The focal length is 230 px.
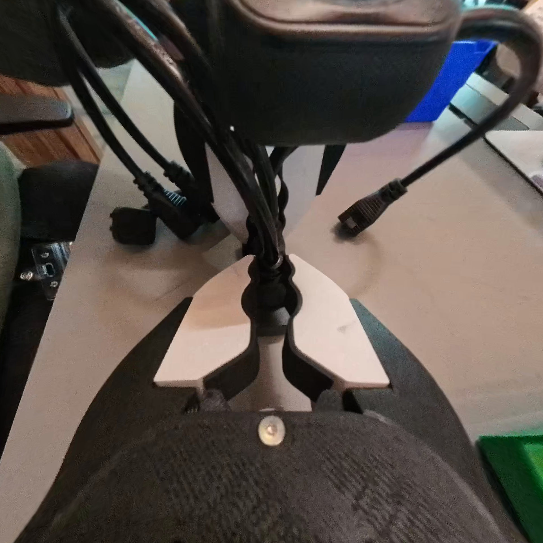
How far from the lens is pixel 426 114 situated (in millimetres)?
382

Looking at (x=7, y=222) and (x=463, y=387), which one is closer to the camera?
(x=463, y=387)

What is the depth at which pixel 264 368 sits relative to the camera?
0.570 feet

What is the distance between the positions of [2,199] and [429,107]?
0.585 meters

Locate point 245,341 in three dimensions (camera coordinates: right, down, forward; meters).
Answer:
(-0.009, 0.023, 0.075)

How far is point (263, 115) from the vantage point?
0.045 metres

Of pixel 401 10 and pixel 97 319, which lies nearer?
pixel 401 10

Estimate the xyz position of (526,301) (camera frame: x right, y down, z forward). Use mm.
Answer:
(244, 29, 218)

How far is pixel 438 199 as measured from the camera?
11.39 inches

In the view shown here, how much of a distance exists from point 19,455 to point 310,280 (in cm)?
20.7

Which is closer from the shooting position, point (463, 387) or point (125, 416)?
point (125, 416)

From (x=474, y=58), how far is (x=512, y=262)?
11.56 inches

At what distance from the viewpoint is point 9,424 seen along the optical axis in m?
0.174

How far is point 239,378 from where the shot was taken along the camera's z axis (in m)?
0.071

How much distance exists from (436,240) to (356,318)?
23.3cm

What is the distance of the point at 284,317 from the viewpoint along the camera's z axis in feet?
0.642

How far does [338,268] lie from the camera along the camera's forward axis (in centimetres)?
22.6

